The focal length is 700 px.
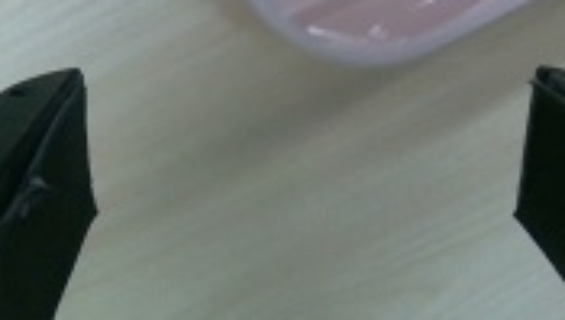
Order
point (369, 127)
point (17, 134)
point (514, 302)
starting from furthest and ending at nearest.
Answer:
point (514, 302) > point (369, 127) > point (17, 134)

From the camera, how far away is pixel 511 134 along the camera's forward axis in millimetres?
274

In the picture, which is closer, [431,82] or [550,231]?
[550,231]

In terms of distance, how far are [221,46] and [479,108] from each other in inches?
3.96

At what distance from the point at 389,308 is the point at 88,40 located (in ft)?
0.494

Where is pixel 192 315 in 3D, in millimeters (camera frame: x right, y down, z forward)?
(-34, 56, 265)

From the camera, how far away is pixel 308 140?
25.9cm

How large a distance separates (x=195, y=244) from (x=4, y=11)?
106mm

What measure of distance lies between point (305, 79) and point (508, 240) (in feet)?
0.338

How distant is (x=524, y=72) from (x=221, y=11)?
118 millimetres

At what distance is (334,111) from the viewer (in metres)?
0.259

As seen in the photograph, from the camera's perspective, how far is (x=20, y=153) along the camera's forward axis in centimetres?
7.8

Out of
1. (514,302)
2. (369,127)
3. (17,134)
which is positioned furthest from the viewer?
(514,302)

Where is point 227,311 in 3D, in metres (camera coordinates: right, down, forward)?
(-0.021, 0.055, 0.267)

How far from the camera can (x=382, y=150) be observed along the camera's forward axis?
266mm

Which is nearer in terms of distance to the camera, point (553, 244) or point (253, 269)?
point (553, 244)

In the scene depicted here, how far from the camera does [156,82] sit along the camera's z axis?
0.245 m

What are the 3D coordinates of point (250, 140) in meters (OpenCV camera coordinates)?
(-0.012, -0.007, 0.255)

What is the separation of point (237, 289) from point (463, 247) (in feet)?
0.289

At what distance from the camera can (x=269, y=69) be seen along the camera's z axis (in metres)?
0.251

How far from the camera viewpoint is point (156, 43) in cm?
24.2

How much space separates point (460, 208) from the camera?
27.6 centimetres
